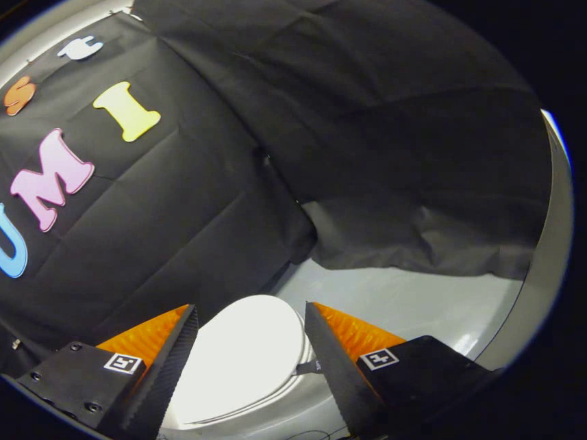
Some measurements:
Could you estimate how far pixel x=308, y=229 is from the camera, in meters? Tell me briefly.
Somewhere near 1.040 metres.
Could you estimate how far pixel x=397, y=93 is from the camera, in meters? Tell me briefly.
Somewhere near 0.407 metres.
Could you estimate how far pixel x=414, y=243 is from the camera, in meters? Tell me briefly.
Somewhere near 0.667 metres.
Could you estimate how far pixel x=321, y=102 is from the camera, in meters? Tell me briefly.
Somewhere near 0.563 metres.
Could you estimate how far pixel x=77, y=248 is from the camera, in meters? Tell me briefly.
Somewhere near 0.507 metres.
